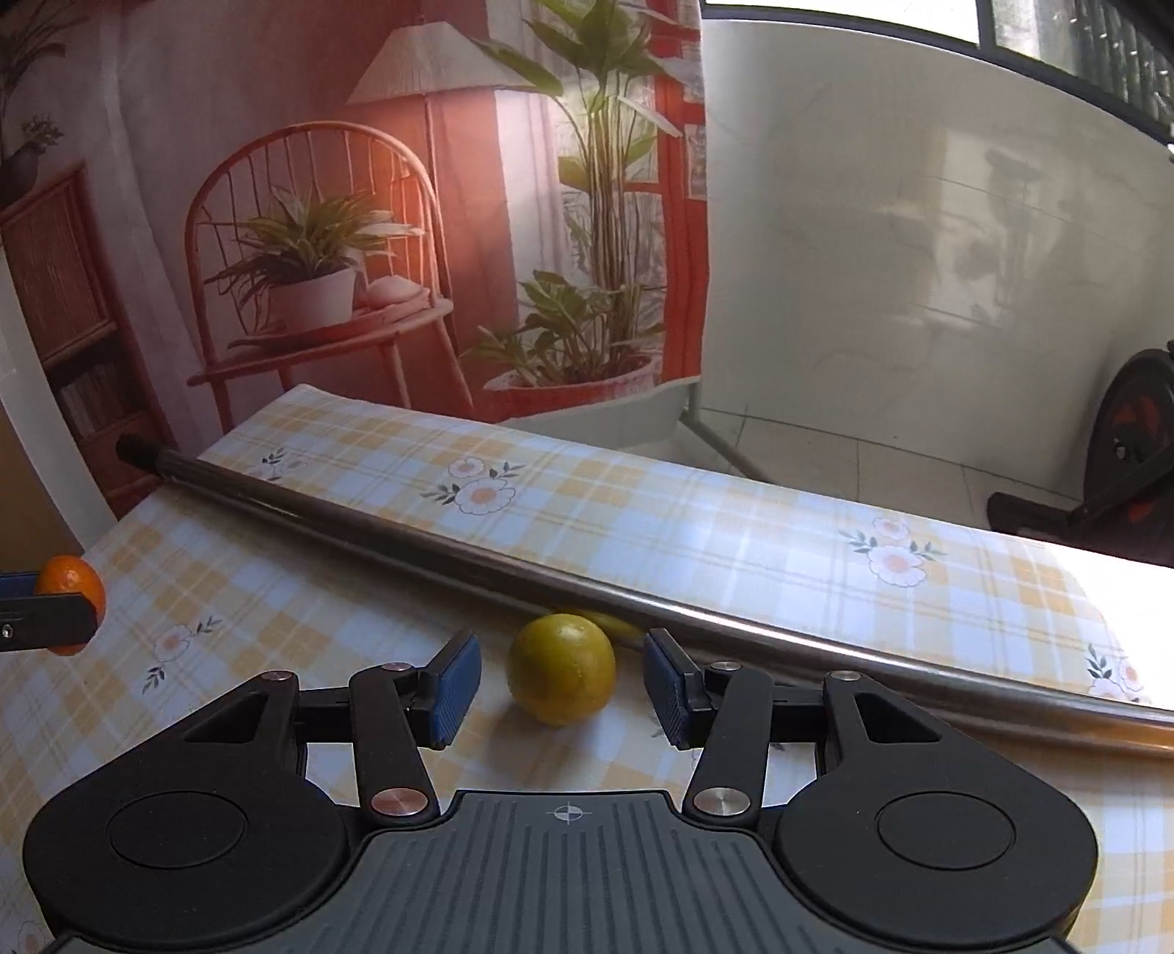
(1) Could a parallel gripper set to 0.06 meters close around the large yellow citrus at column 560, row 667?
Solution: yep
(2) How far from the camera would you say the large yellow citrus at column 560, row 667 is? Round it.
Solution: The large yellow citrus at column 560, row 667 sits about 8 inches away.
